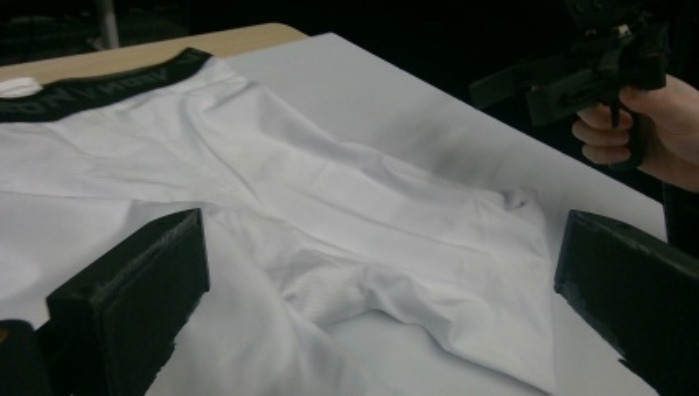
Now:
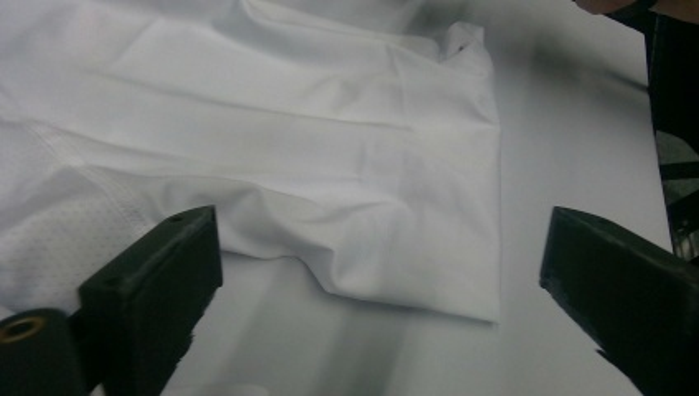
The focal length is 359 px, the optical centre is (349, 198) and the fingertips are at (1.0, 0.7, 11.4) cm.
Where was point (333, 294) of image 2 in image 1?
[448, 352]
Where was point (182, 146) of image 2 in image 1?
[353, 245]
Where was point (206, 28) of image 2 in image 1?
[359, 172]
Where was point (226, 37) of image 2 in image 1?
[372, 179]
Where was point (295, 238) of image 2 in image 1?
[431, 311]
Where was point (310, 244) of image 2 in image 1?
[439, 316]
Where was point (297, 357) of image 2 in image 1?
[426, 388]
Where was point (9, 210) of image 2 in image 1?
[279, 268]
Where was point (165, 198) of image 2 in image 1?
[364, 275]
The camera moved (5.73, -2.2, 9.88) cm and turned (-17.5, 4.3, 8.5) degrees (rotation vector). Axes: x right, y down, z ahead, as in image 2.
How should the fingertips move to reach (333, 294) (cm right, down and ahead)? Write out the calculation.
Match in image 1: (448, 352)
Lens distortion: small
Corrected for the turn = (448, 352) rotated by (17.5, -4.3, -8.5) degrees = (425, 220)
Parallax in x = 425 − 333 = 92 px
Pixels from centre = 425 − 349 = 76 px
Depth = (focal length × move right − pixels from centre × move ahead) / parallax = (359 × 5.73 − 76 × 9.88) / 92 = (2057.07 − 750.88) / 92 = 1306.19 / 92 = 14.2 cm
Right of the camera = (x − centre x) × depth / focal length = (333 − 349) × 14.2 / 359 = -0.6 cm
Down from the camera = (y − centre y) × depth / focal length = (294 − 198) × 14.2 / 359 = 3.8 cm
From the fingertips = (right, down, depth) − fingertips = (-0.6, 3.8, 14.2) − (1.0, 0.7, 11.4) = (-1.6, 3.1, 2.8) cm
Between the fingers? no
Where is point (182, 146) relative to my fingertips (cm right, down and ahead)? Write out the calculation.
Match in image 1: (353, 245)
Lens distortion: small
Corrected for the turn = (353, 245) rotated by (17.5, -4.3, -8.5) degrees = (325, 136)
Parallax in x = 325 − 182 = 143 px
Pixels from centre = 325 − 349 = -24 px
Depth = (focal length × move right − pixels from centre × move ahead) / parallax = (359 × 5.73 − (-24) × 9.88) / 143 = (2057.07 − (-237.12)) / 143 = 2294.19 / 143 = 16.0 cm
Right of the camera = (x − centre x) × depth / focal length = (182 − 349) × 16.0 / 359 = -7.4 cm
Down from the camera = (y − centre y) × depth / focal length = (146 − 198) × 16.0 / 359 = -2.3 cm
From the fingertips = (right, down, depth) − fingertips = (-7.4, -2.3, 16.0) − (1.0, 0.7, 11.4) = (-8.4, -3.0, 4.6) cm
Between the fingers? no
